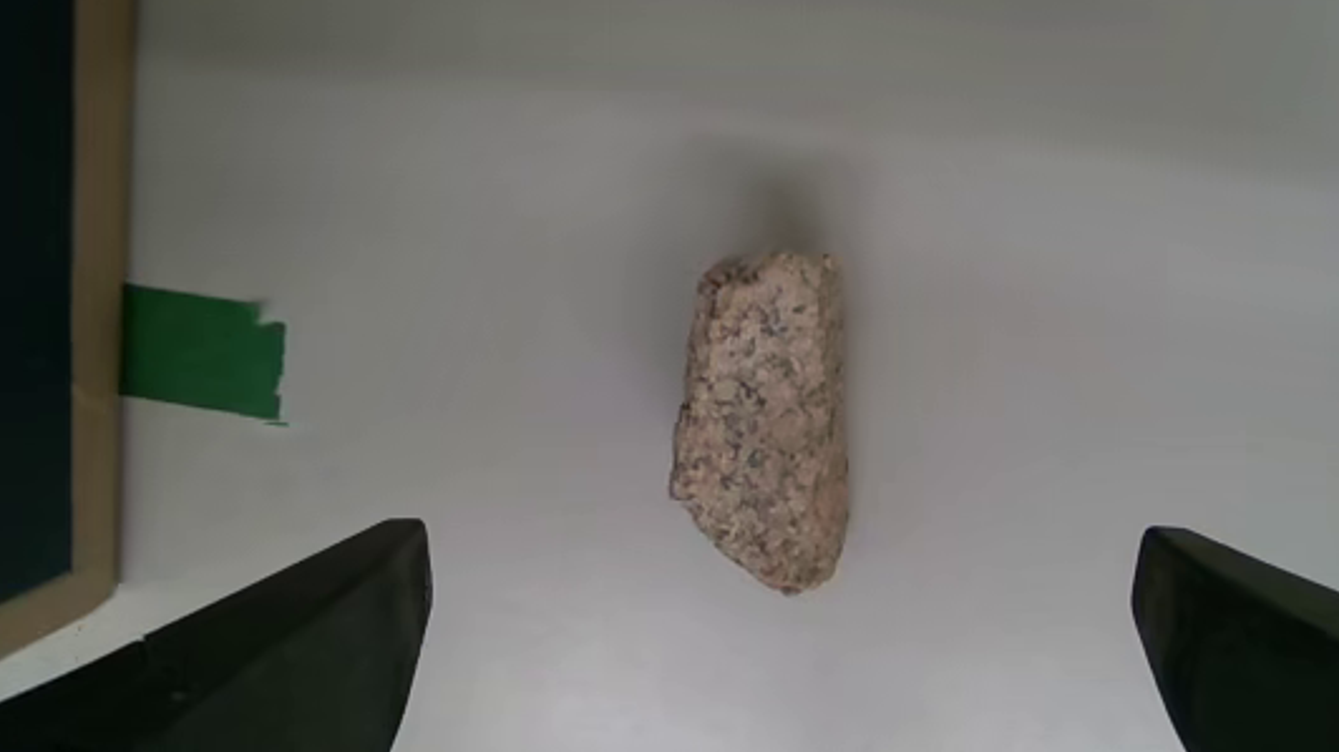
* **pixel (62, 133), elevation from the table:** 2.2 cm
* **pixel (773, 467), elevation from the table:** 3.0 cm
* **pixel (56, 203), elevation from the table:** 2.3 cm
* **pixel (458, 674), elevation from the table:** 0.0 cm
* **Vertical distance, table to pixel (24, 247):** 3.2 cm
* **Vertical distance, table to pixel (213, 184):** 0.0 cm
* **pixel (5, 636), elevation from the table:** 3.8 cm
